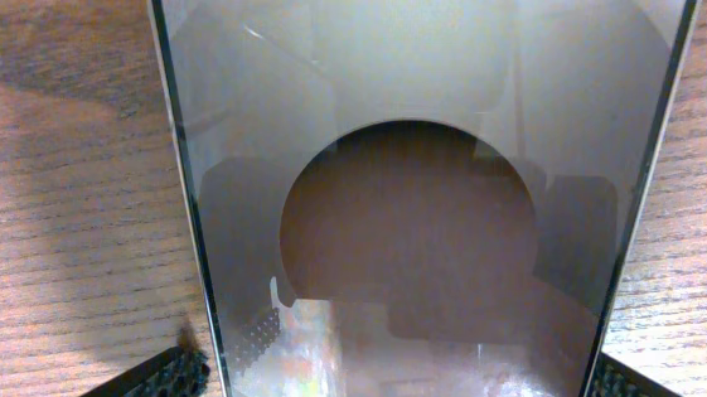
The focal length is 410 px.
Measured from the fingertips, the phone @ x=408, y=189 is 0.045m away.
